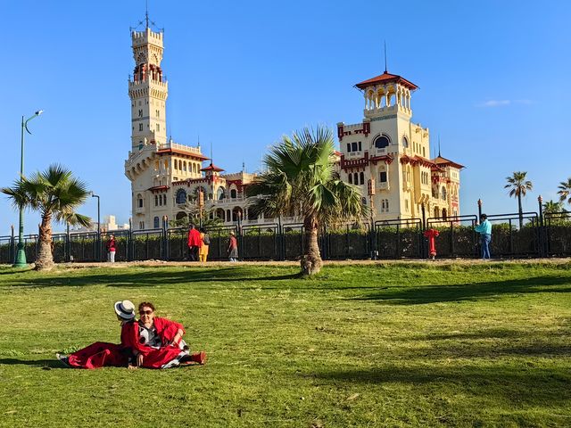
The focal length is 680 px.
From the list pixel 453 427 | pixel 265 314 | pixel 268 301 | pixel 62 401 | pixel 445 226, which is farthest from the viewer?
pixel 445 226

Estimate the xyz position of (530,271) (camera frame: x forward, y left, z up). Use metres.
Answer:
(19.17, -6.94, -1.63)

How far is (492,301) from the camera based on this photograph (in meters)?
13.9

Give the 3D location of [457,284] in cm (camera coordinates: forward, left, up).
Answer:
(1786, -453, -187)

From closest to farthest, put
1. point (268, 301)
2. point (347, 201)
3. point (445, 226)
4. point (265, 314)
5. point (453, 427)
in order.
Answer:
point (453, 427)
point (265, 314)
point (268, 301)
point (347, 201)
point (445, 226)

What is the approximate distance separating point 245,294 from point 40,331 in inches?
250

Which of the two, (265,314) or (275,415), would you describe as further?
(265,314)

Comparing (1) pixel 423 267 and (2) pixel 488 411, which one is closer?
(2) pixel 488 411

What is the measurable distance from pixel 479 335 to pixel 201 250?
65.6 feet

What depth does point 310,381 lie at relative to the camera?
21.8 feet

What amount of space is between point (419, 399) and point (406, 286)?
12067 mm

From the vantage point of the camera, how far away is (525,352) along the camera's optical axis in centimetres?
780

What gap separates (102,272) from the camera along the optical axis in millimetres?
24781

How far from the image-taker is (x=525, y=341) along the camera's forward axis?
858 centimetres

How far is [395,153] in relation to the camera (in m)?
74.0

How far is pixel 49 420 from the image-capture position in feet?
18.3

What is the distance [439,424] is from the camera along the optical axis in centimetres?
518

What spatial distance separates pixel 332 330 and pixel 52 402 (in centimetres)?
502

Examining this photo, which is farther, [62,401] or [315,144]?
[315,144]

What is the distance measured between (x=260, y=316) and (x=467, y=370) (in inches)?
251

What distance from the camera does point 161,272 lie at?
77.6 ft

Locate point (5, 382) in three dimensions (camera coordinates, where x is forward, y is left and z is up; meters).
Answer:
(7.07, 2.92, -1.76)

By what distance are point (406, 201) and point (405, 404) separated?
70.8 metres
